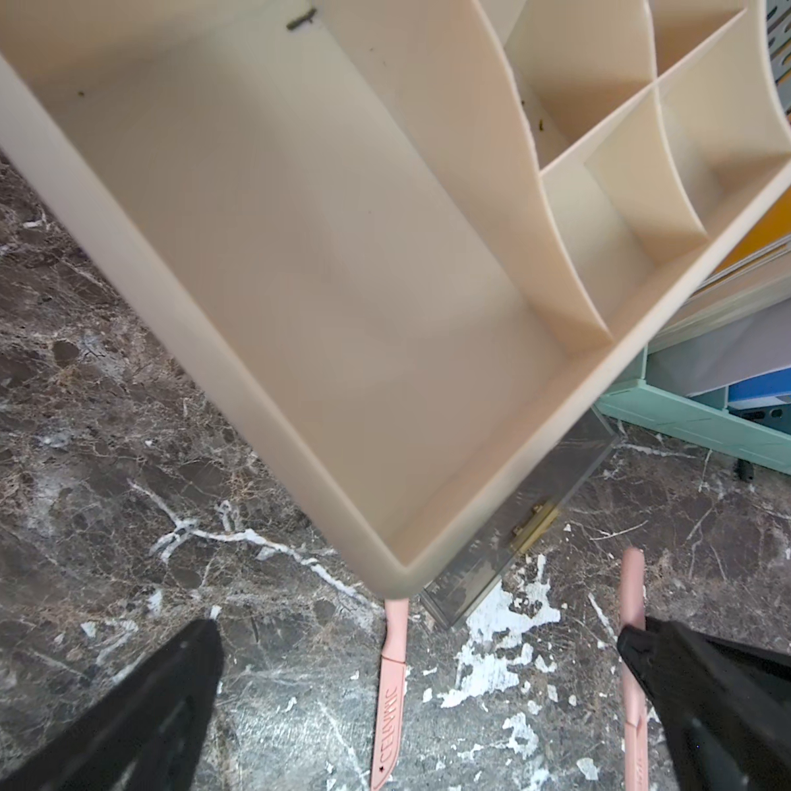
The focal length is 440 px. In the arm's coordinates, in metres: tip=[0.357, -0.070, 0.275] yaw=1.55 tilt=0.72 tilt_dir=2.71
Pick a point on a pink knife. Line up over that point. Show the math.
Pink knife: at (389, 712)
Going straight down, the gripper lands at: (321, 525)
Error right in the picture ≈ 0.055 m
Error up in the picture ≈ -0.129 m
Picture right, in the arm's axes = (cos(yaw), sin(yaw)) = (cos(1.55), sin(1.55)) = (0.021, 1.000)
Picture up, in the arm's axes = (-sin(yaw), cos(yaw)) = (-1.000, 0.021)
Move = error right * picture right + error up * picture up = 0.055 * (0.021, 1.000) + (-0.129) * (-1.000, 0.021) = (0.130, 0.052) m
Target = tip + move = (0.357, -0.070) + (0.130, 0.052) = (0.487, -0.018) m
Length of the move = sqrt(0.130^2 + 0.052^2) = 0.140 m
Lined up to begin with (within 0.02 m)? 0.140 >= 0.02, so no
